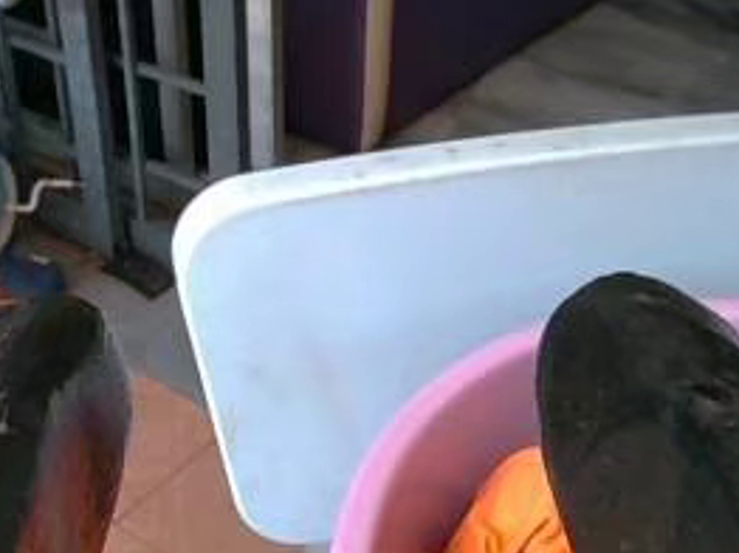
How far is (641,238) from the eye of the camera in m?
0.50

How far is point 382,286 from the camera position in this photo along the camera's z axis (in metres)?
0.48

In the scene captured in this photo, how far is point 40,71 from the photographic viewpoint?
1379 millimetres

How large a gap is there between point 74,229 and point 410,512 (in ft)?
3.56

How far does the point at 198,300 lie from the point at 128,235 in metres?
0.95

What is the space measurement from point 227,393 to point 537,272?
0.14 meters

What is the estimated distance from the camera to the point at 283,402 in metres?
0.49

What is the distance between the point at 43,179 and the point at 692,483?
137.4cm

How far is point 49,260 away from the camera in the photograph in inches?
53.17

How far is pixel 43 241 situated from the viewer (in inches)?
55.77

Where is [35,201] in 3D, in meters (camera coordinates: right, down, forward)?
(-0.415, -0.092, 1.373)

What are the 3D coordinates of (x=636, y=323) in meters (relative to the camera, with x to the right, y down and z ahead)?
(0.020, 0.004, 0.088)

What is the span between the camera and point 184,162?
1334 millimetres

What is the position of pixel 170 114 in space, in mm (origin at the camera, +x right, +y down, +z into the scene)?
(-235, -188, 1311)

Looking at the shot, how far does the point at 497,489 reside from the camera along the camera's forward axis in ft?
1.32

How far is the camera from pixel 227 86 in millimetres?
1218
